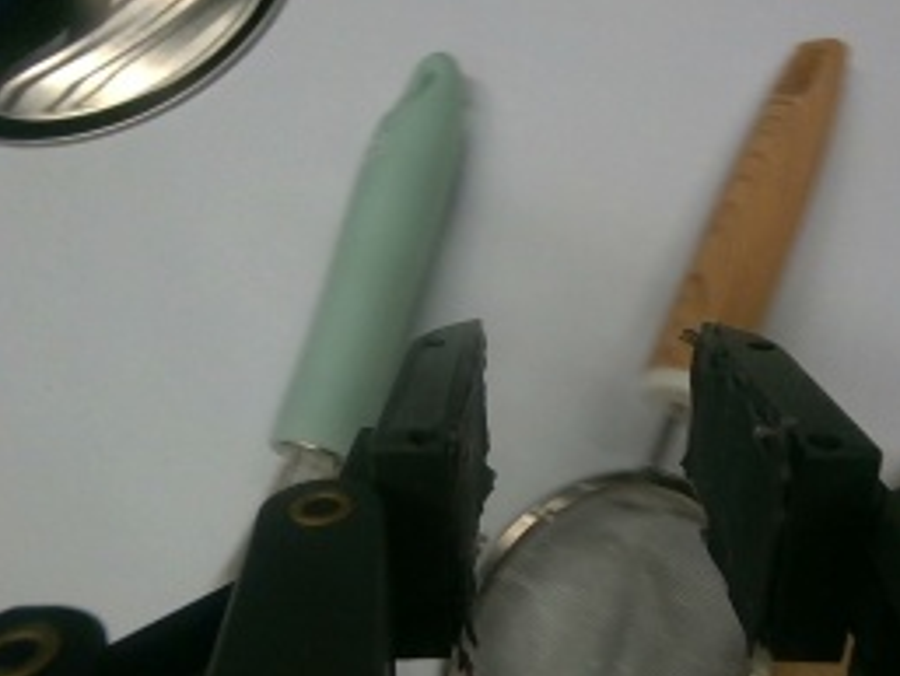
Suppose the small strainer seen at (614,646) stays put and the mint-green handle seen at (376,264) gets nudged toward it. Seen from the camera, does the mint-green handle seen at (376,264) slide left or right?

right

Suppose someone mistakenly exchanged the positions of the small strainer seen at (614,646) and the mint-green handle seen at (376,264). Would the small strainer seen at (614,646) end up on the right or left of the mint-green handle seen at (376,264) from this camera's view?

left

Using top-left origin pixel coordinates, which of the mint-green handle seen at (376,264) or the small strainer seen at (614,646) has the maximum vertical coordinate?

the small strainer

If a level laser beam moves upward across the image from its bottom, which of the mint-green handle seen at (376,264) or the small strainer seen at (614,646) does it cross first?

the small strainer

